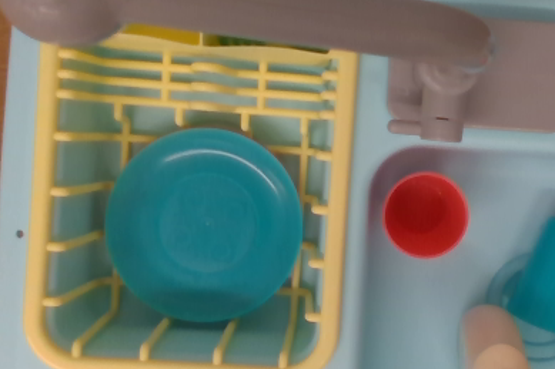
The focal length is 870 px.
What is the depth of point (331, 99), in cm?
39.5
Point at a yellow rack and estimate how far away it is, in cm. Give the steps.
Position in the image: (273, 93)
Opposite edges: (31, 195), (344, 217)
Size in pixels = sqrt((344 - 31)^2 + (217 - 195)^2) = 314 px
Real size ≈ 14.0 cm
Depth = focal length * real size / size in pixels = 870 * 14.0 / 314 = 38.8 cm
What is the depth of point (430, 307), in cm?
46.4
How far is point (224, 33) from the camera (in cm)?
23.0
